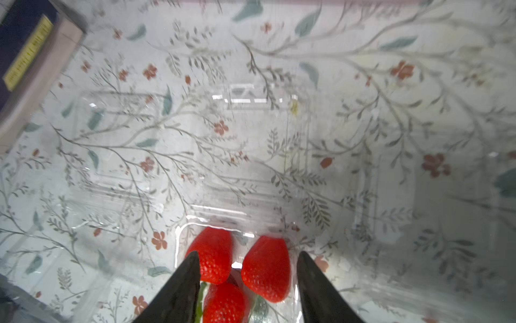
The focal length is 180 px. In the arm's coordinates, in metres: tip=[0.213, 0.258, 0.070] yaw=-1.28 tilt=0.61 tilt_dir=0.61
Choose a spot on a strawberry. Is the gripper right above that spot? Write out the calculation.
Strawberry: at (266, 265)
Spot straight below the gripper: (267, 228)
Error right in the picture ~ 0.002 m
Error up in the picture ~ -0.016 m
Picture right, in the arm's axes = (cos(yaw), sin(yaw)) = (cos(-1.28), sin(-1.28)) = (0.287, -0.958)
Picture up, in the arm's axes = (-sin(yaw), cos(yaw)) = (0.958, 0.287)
Move = error right * picture right + error up * picture up = 0.002 * (0.287, -0.958) + (-0.016) * (0.958, 0.287) = (-0.015, -0.007) m
Target = tip + move = (0.213, 0.258) + (-0.015, -0.007) = (0.198, 0.251) m
Length of the move = sqrt((-0.015)**2 + (-0.007)**2) = 0.017 m
Lined up (within 0.02 m)? 0.017 < 0.02, so yes
